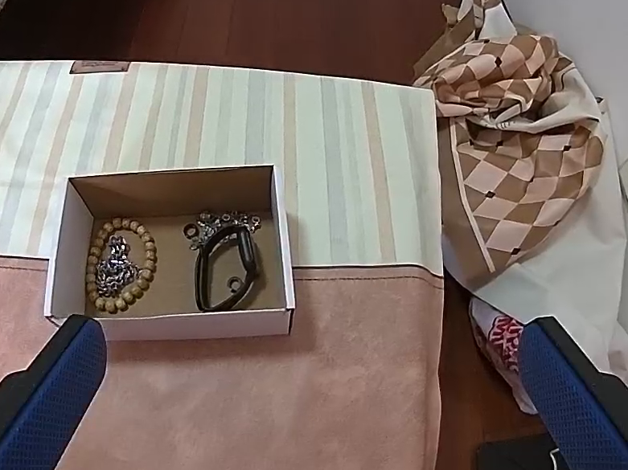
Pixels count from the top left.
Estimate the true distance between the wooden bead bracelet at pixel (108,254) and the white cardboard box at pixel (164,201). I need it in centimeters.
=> 7.2 centimeters.
